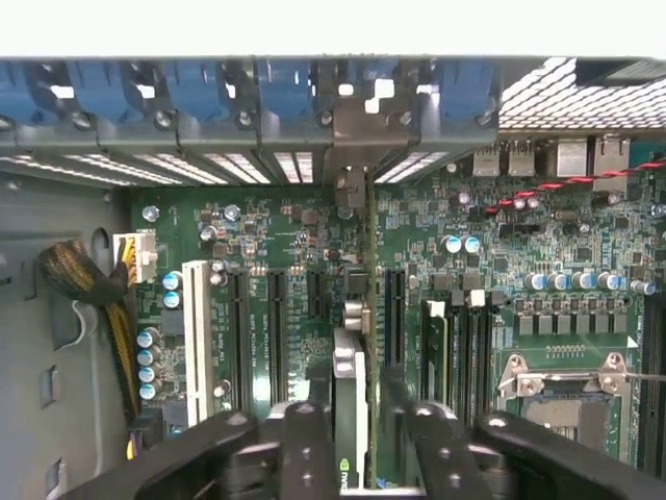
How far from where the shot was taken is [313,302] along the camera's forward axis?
210mm

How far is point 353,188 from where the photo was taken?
0.15m

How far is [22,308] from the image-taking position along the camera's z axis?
0.468 ft

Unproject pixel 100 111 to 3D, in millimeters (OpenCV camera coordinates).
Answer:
(-53, -33, 94)

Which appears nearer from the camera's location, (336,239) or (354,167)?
(354,167)

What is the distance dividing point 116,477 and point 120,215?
0.16m

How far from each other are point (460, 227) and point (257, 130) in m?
0.14

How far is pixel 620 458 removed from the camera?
227 millimetres

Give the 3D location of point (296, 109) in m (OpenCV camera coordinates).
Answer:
(-0.008, -0.034, 0.097)

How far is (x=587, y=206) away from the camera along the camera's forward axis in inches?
8.62

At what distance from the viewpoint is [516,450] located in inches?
3.56

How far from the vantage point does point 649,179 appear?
0.22m

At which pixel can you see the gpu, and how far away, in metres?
(352, 401), 0.144 metres

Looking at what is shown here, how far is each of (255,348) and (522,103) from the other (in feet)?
0.55

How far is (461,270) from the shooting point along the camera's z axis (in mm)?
218

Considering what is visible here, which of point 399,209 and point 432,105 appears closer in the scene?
point 432,105

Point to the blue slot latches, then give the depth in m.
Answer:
[280, 94], 0.093 m

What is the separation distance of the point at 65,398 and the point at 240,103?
145 millimetres

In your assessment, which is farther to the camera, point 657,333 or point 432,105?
point 657,333
